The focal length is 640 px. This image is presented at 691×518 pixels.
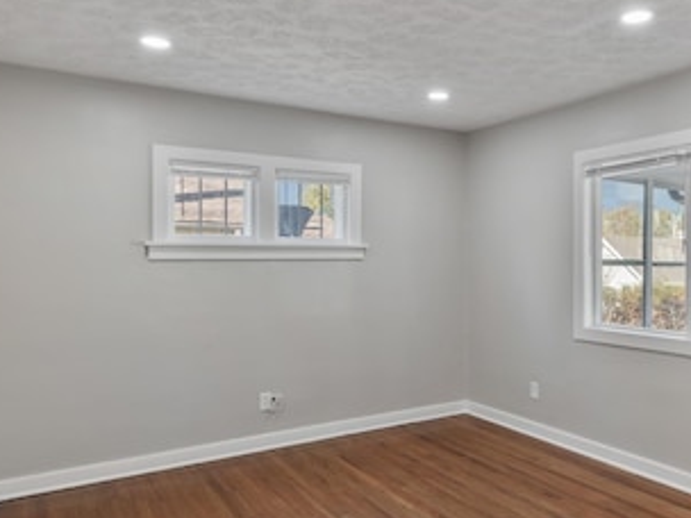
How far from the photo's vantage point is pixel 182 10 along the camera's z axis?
9.82 ft

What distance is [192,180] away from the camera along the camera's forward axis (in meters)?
4.57

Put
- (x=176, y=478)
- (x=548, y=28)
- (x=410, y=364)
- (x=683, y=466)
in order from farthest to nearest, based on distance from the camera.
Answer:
1. (x=410, y=364)
2. (x=176, y=478)
3. (x=683, y=466)
4. (x=548, y=28)

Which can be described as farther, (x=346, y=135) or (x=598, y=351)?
(x=346, y=135)

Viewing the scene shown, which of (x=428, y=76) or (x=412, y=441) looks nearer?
(x=428, y=76)

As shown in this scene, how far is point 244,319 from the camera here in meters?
4.67

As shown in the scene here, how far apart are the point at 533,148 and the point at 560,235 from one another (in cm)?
73

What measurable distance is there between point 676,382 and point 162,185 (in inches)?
136

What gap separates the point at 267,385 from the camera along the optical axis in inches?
187

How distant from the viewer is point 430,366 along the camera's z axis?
542 cm

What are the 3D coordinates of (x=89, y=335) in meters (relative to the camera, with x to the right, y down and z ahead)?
(-1.52, 0.45, 4.24)

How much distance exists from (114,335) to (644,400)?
10.9 ft

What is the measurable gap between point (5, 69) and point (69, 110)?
38 centimetres

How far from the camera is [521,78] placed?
3.79 meters

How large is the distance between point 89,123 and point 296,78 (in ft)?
4.30

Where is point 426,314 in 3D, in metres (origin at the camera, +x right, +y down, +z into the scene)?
(0.70, 0.46, 5.39)

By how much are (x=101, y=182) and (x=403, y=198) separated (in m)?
2.24

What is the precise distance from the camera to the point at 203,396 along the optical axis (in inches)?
179

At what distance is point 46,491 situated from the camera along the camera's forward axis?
13.6ft

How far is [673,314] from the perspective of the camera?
3.80m

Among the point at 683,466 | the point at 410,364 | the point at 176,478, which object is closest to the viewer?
the point at 683,466

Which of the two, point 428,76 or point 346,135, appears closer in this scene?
point 428,76

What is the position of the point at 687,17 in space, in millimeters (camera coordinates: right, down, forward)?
(1589, -1124, 2718)
